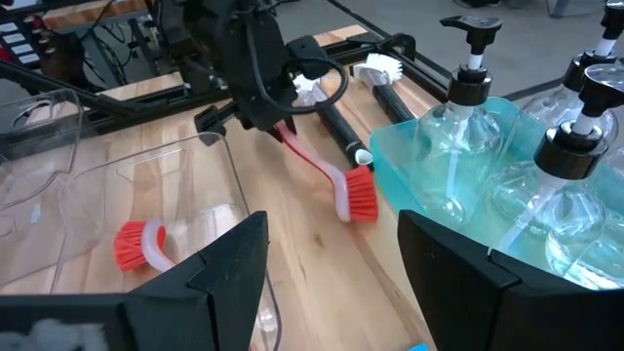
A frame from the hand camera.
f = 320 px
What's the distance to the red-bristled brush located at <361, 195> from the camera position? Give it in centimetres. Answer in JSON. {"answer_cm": 35.3}
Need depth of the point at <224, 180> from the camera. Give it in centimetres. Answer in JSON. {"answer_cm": 43.8}
